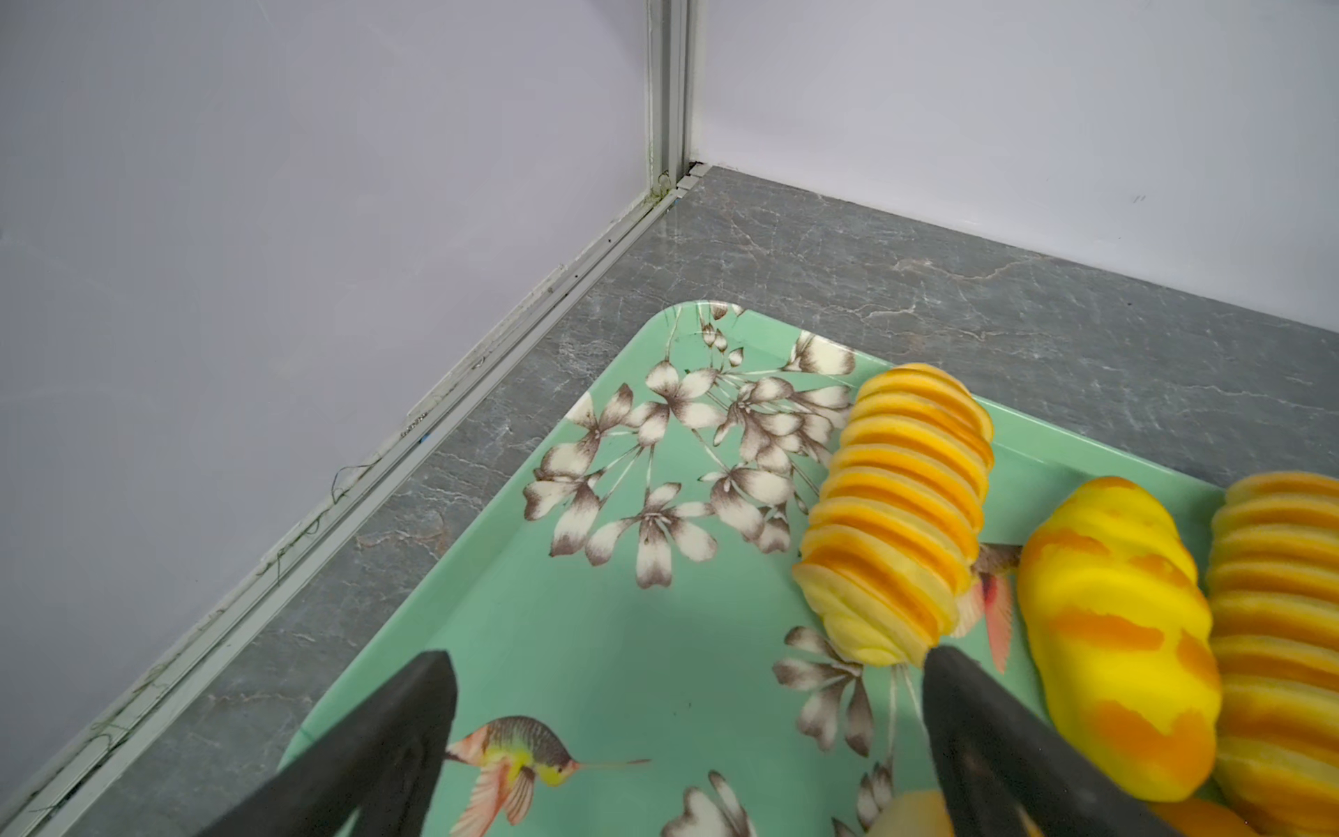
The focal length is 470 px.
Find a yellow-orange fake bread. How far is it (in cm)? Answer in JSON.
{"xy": [890, 547], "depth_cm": 18.0}
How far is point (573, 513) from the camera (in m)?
0.23
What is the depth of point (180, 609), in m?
0.23
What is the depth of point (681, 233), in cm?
38.9
